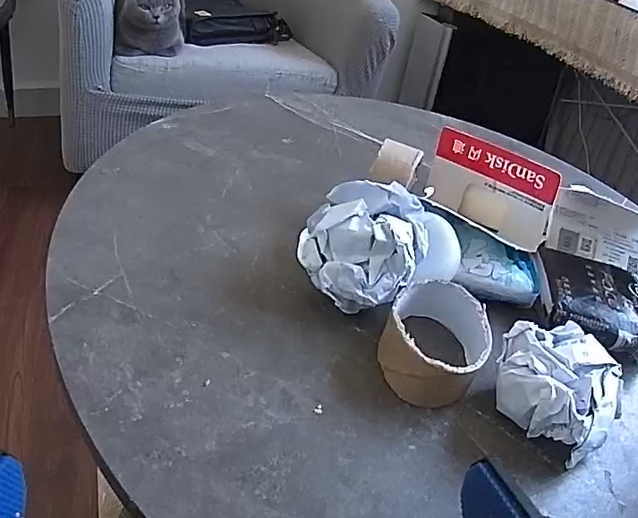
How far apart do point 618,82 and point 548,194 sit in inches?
37.40

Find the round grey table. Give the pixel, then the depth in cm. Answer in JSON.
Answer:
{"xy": [208, 391], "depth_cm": 18.2}

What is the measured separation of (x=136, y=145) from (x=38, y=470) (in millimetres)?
546

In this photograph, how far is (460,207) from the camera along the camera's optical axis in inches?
12.10

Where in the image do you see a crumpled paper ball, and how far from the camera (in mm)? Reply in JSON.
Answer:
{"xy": [365, 248], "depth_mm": 216}

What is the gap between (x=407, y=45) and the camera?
174.4cm

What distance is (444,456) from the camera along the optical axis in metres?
0.180

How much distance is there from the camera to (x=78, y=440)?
0.699m

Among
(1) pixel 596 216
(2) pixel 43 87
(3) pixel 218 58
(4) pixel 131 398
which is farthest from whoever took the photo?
(2) pixel 43 87

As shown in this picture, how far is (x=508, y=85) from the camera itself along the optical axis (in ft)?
5.331

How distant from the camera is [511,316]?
0.259 metres

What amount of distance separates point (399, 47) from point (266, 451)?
1.797 m

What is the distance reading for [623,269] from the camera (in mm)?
280

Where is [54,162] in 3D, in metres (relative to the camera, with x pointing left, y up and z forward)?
(0.689, 0.268, 1.318)

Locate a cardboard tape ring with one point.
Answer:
[434, 343]

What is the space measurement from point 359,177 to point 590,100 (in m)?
1.570

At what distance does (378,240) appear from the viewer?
0.212 m

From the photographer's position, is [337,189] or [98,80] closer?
[337,189]

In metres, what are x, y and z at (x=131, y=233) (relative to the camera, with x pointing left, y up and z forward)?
(0.088, 0.013, 0.249)

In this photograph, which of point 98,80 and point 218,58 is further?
point 218,58
